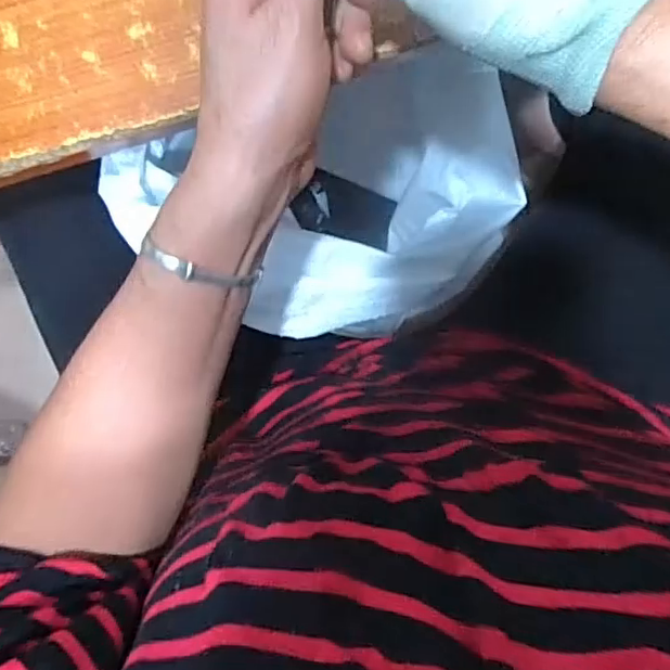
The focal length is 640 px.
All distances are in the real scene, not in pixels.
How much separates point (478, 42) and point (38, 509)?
26.7 centimetres

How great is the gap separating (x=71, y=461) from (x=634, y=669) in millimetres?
223

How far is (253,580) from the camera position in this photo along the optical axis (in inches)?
9.31

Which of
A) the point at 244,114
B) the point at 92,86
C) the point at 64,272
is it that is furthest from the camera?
the point at 64,272

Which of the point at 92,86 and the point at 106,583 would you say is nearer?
the point at 106,583

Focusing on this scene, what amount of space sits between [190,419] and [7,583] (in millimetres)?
94

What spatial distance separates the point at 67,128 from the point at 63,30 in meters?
0.055

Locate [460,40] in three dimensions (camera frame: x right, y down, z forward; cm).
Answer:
(4.7, -11.3, 23.1)

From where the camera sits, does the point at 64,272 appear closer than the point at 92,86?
No

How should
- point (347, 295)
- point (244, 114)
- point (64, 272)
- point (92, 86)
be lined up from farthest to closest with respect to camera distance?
point (64, 272) → point (347, 295) → point (92, 86) → point (244, 114)

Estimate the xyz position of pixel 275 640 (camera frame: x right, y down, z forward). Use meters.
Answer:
(-0.020, 0.097, 0.224)

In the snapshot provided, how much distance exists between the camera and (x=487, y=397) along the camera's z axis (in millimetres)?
353

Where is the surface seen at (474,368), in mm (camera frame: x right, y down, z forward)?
(83, 16, 392)

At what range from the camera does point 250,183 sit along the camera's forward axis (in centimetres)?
25.3

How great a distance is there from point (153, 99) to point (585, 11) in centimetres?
23.2

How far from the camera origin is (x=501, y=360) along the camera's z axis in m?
0.399

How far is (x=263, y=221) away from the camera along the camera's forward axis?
27.3cm

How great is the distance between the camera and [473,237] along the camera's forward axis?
45.1cm

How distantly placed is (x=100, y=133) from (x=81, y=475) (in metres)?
0.184

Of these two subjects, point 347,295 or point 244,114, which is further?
point 347,295

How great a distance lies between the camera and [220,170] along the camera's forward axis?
24.5cm

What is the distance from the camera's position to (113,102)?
343 mm

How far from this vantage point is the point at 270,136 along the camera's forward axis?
244mm
